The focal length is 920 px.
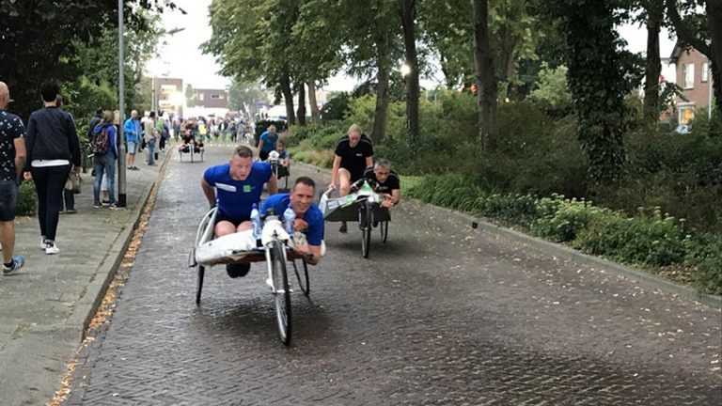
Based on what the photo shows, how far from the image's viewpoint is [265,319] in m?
8.26

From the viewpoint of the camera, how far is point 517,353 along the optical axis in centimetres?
708

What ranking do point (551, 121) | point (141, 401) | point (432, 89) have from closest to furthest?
point (141, 401)
point (551, 121)
point (432, 89)

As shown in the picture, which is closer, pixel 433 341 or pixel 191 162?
pixel 433 341

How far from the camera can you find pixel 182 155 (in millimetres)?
42281

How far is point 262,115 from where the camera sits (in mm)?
78750

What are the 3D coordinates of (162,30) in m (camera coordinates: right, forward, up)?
(-10.71, 49.44, 9.29)

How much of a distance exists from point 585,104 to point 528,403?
1105 cm

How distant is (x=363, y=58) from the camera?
3378cm

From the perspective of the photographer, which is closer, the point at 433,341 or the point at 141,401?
the point at 141,401

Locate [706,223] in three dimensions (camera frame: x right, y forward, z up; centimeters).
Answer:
(466, 1238, -27)

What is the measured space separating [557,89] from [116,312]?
5033cm

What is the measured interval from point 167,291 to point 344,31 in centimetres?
2337

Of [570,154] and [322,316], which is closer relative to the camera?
[322,316]

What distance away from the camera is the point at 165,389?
6.00 metres

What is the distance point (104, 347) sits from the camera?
23.6ft

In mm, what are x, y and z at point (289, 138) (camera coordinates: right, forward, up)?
(-3905, 49844, 3496)

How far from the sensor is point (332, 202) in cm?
1288

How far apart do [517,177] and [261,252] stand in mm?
10227

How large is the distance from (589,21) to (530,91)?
5787 cm

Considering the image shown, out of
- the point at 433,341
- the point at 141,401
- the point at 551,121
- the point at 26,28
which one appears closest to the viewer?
the point at 141,401

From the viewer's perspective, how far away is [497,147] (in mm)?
22047

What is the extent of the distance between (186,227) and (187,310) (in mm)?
7175
